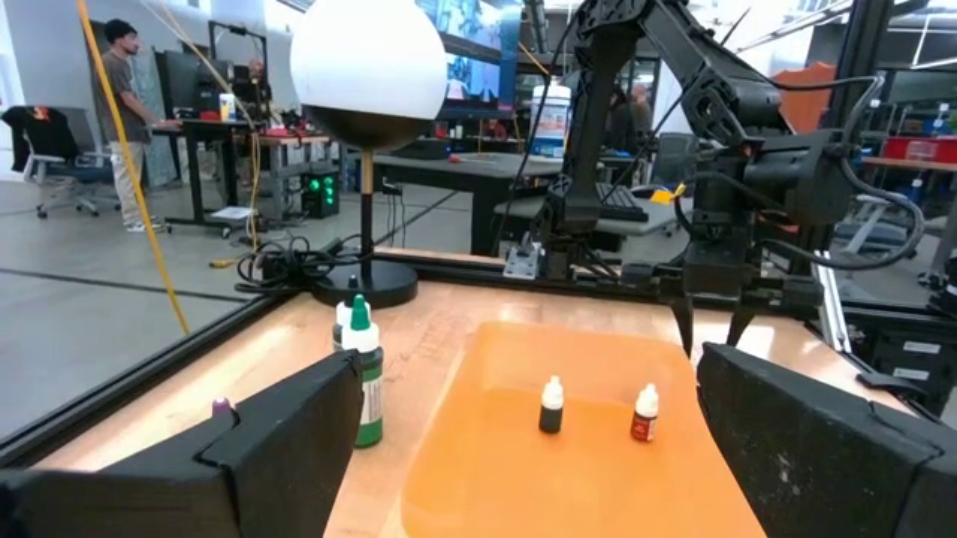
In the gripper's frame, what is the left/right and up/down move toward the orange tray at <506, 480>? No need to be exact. Right: 1 centimetre, then down: 21 centimetres.
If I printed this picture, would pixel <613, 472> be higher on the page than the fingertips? Nope.
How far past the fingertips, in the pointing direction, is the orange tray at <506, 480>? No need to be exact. Around 18 centimetres.
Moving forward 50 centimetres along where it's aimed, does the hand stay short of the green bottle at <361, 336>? Nope.
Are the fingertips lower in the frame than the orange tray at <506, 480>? Nope.
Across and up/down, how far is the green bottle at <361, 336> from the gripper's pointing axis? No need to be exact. Left: 10 centimetres, then down: 11 centimetres.
